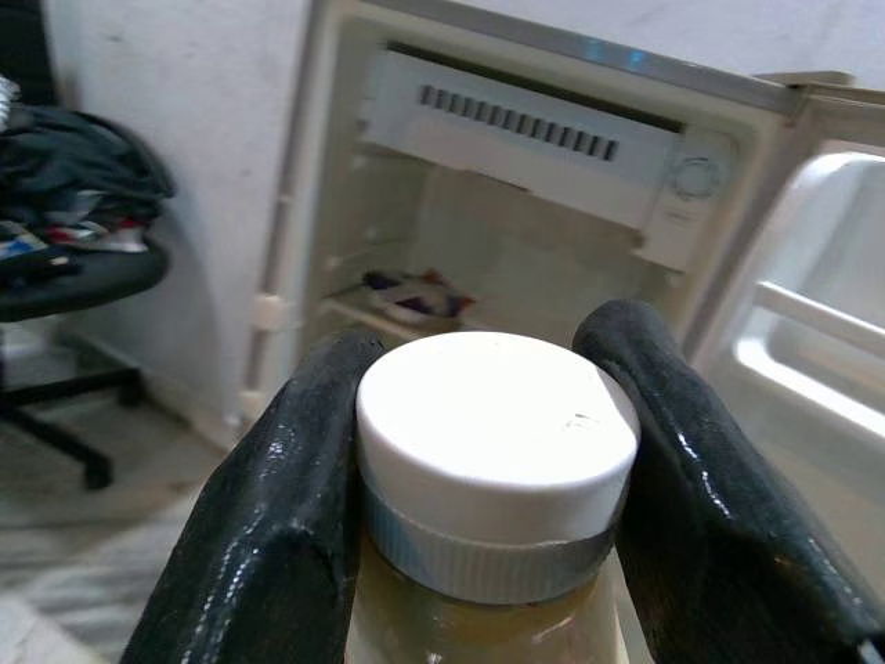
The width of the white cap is 31 millimeters.
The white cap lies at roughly 64 millimeters from the camera.
